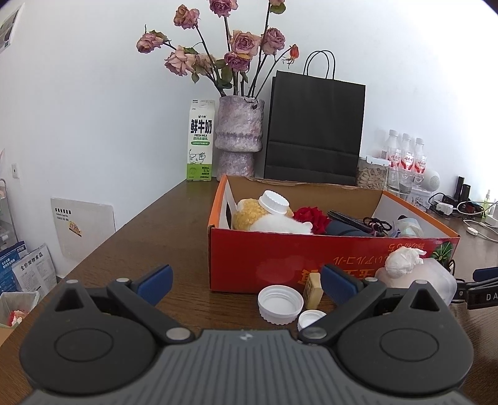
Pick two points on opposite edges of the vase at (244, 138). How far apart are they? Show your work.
Physical span ≈ 12.2 cm
Edges: (216, 137), (261, 139)
Span in pixels = √((261 - 216)² + (139 - 137)²) = 45 px
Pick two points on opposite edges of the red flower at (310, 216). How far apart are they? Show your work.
Physical span ≈ 4.5 cm
Edges: (299, 208), (325, 227)
Span in pixels = √((325 - 299)² + (227 - 208)²) = 32 px
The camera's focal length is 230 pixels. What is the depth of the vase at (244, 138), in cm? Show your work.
Distance = focal length × physical span / span in pixels = 230 × 12.2 / 45 = 62.4 cm
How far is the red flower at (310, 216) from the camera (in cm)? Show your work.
Distance = focal length × physical span / span in pixels = 230 × 4.5 / 32 = 32.3 cm
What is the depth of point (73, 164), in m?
0.771
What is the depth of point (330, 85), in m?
0.537
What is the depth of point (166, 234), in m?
0.334
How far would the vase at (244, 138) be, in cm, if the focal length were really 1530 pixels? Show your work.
Distance = focal length × physical span / span in pixels = 1530 × 12.2 / 45 = 414.8 cm
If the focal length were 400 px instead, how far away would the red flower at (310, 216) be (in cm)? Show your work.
Distance = focal length × physical span / span in pixels = 400 × 4.5 / 32 = 56.2 cm
